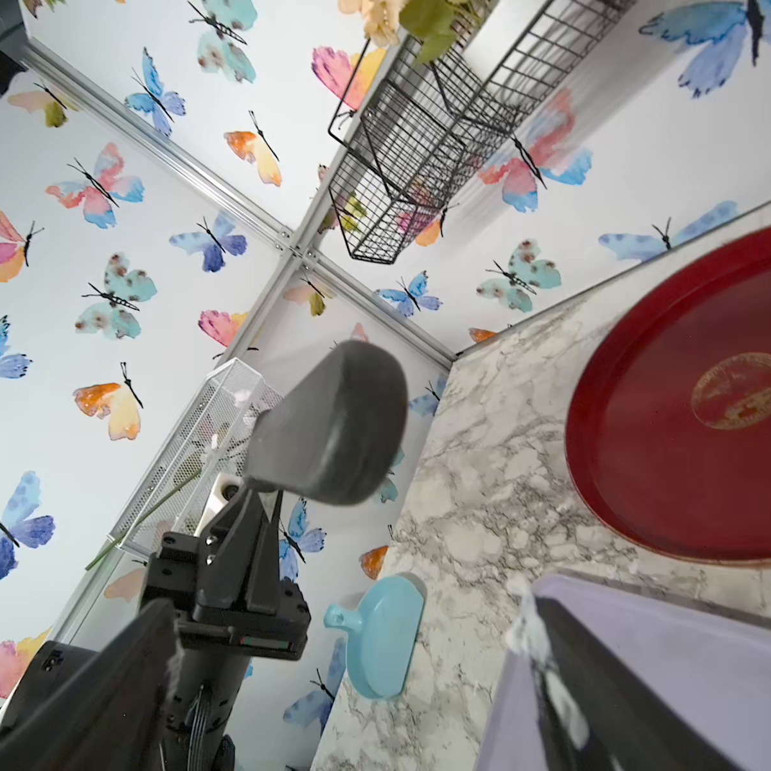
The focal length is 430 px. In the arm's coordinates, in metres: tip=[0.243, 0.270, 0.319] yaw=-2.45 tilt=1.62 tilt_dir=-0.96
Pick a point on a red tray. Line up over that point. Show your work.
Red tray: at (759, 437)
Spot straight below the gripper: right of the image
Offset right in the image ≈ 0.122 m (measured in the arm's xy plane; from this camera angle, the point appears left of the landing spot)
Offset up in the image ≈ 0.231 m
Image right, in the arm's axes = (cos(yaw), sin(yaw)) = (cos(-2.45), sin(-2.45)) = (-0.770, -0.638)
Image up, in the arm's axes = (-sin(yaw), cos(yaw)) = (0.638, -0.770)
Move = offset right · image right + offset up · image up = 0.122 · (-0.770, -0.638) + 0.231 · (0.638, -0.770) = (0.053, -0.256) m
Target = tip + move = (0.243, 0.270) + (0.053, -0.256) = (0.296, 0.014) m
Distance to move = √(0.053² + (-0.256)²) = 0.261 m
Already lined up (within 0.02 m)? 0.261 ≥ 0.02, so no
